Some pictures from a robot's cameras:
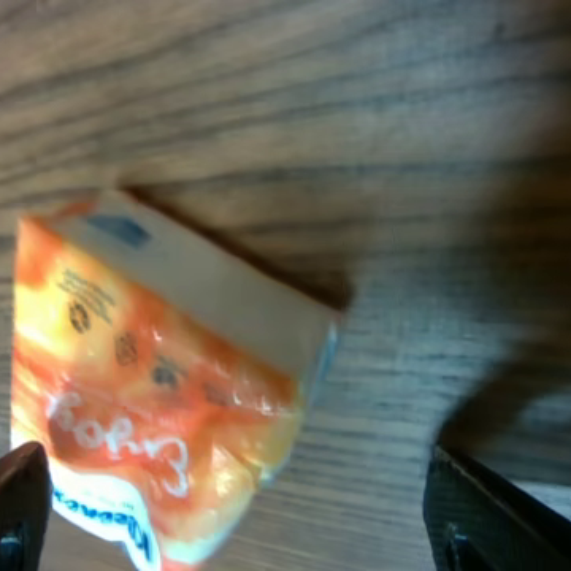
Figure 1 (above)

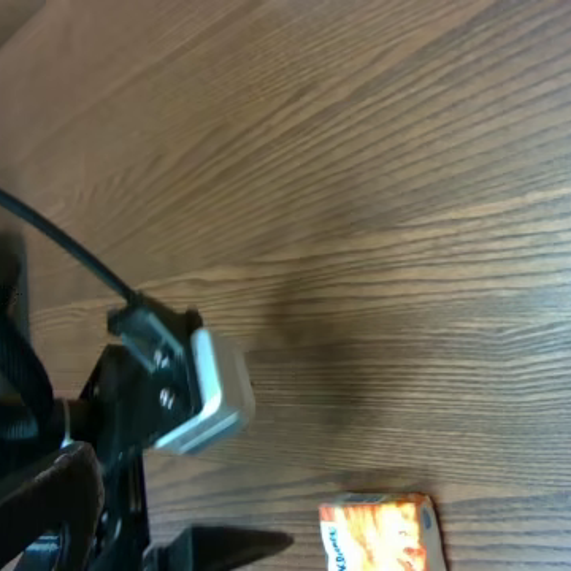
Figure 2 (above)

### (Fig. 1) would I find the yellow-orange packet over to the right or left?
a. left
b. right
a.

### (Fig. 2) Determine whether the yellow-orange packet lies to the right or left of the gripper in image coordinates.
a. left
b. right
b.

